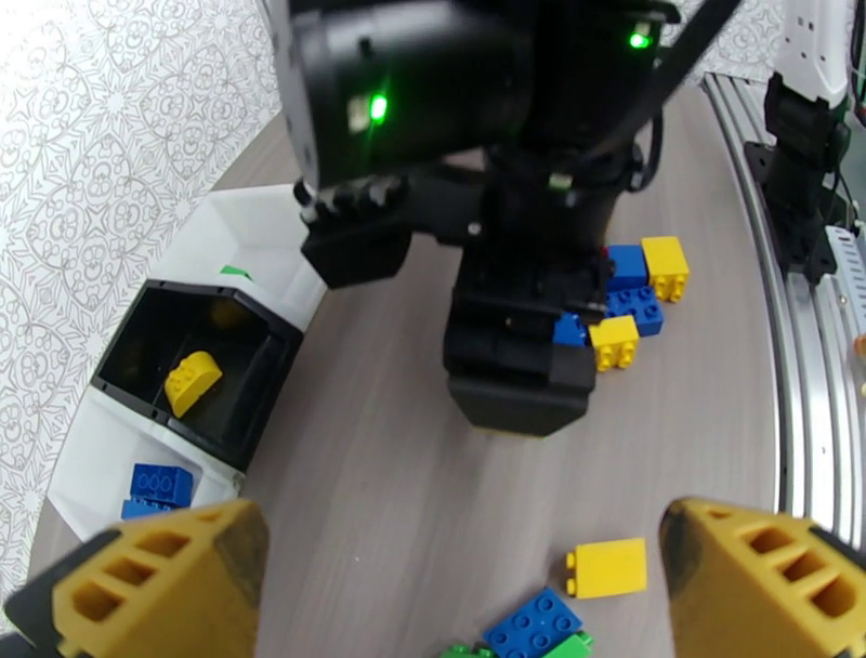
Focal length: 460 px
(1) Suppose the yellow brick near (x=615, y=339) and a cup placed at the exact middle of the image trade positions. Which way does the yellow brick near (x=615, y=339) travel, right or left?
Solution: left
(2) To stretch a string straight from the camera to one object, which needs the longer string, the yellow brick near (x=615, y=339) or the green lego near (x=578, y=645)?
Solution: the yellow brick
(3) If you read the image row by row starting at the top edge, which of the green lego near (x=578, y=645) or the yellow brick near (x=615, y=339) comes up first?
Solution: the yellow brick
